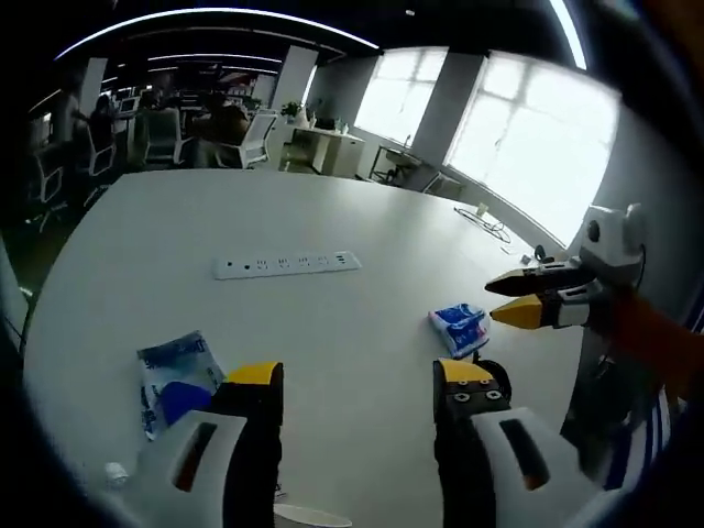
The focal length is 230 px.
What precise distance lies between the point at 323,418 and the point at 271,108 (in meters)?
6.07

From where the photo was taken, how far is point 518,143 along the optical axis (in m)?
1.76

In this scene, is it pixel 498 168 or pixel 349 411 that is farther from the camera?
pixel 498 168

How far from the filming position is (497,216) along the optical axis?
2073mm

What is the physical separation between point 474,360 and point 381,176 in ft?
9.72

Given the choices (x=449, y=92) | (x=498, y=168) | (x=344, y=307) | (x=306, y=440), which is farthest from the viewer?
(x=449, y=92)

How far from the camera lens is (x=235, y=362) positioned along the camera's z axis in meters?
0.24

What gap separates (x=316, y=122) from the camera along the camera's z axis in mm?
3087

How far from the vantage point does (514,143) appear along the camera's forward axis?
1.80m

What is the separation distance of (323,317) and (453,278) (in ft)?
1.29

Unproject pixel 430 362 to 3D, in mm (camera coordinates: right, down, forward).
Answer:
(118, 165, 342)

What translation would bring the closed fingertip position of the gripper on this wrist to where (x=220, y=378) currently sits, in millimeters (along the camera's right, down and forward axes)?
(-154, 83, 80)

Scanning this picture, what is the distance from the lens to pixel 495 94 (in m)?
1.79

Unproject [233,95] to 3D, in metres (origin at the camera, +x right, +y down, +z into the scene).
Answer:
(-3.029, -4.049, 3.910)

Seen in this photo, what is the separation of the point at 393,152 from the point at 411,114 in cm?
86.0

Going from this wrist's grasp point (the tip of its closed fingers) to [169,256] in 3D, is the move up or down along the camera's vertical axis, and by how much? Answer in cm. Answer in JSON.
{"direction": "up", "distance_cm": 6.0}

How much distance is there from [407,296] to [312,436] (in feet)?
1.08

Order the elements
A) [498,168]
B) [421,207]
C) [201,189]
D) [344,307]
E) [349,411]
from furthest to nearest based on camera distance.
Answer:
[498,168], [421,207], [201,189], [344,307], [349,411]

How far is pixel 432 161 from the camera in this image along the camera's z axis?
2685 mm

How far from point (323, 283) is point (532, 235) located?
7.320ft

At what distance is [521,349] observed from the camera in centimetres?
43.0

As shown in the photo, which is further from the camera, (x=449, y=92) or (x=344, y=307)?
(x=449, y=92)

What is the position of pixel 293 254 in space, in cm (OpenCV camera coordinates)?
(-13.2, -1.5, 45.7)

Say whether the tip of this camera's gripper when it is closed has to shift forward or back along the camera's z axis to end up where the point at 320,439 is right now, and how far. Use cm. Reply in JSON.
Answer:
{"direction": "forward", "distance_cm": 7.7}

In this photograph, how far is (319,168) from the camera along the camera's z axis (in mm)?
3610

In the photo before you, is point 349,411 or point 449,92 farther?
point 449,92

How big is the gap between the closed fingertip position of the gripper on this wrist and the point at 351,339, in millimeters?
223
